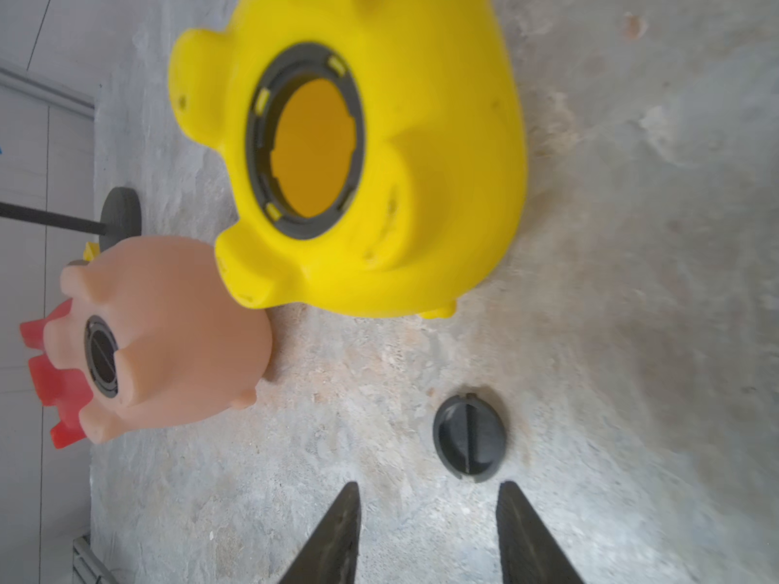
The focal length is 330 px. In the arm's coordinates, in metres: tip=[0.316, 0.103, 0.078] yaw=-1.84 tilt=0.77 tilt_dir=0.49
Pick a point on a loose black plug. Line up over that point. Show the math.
Loose black plug: pixel (469, 438)
Where the gripper would land: (510, 438)
Gap right in the image ≈ -0.019 m
Gap up in the image ≈ -0.002 m
Image right, in the arm's axes = (cos(yaw), sin(yaw)) = (cos(-1.84), sin(-1.84)) = (-0.266, -0.964)
Image up, in the arm's axes = (-sin(yaw), cos(yaw)) = (0.964, -0.266)
Move = gap right · image right + gap up · image up = -0.019 · (-0.266, -0.964) + (-0.002) · (0.964, -0.266) = (0.003, 0.019) m
Goal = tip + move = (0.316, 0.103) + (0.003, 0.019) = (0.319, 0.122) m
Length of the move = √(0.003² + 0.019²) = 0.019 m
Lined up before moving (within 0.02 m)? 0.019 < 0.02, so yes
